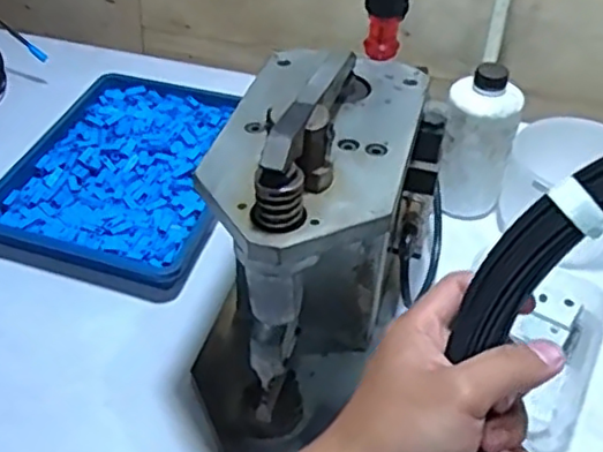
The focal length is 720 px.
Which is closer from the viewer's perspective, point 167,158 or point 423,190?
point 423,190

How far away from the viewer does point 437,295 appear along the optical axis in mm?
390

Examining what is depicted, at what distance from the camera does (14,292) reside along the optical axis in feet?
2.205

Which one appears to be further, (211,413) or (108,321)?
(108,321)

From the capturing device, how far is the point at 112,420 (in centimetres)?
58.6

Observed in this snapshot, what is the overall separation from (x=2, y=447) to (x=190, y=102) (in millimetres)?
476

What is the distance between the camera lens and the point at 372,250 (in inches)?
22.18

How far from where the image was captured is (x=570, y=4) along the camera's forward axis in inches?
36.87

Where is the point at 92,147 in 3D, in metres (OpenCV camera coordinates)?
(-0.244, -0.092, 0.814)

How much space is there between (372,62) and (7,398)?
414mm

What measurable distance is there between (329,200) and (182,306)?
0.258 meters

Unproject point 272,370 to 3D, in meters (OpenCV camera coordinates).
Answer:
(-0.022, 0.103, 0.518)

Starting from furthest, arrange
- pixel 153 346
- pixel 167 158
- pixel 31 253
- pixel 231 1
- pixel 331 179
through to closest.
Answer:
pixel 231 1
pixel 167 158
pixel 31 253
pixel 153 346
pixel 331 179

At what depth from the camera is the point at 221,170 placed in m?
0.489

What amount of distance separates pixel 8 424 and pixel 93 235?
0.704ft

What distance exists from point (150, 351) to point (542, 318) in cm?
34.4

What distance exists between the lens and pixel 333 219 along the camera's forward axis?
453mm

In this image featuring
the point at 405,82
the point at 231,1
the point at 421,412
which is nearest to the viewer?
the point at 421,412

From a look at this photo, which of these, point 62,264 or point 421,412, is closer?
point 421,412

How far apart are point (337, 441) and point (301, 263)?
126 mm

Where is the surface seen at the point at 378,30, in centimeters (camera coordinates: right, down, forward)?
(6.3, -16.3, 60.1)

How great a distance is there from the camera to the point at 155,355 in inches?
25.02

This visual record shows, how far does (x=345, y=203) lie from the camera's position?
0.468 m
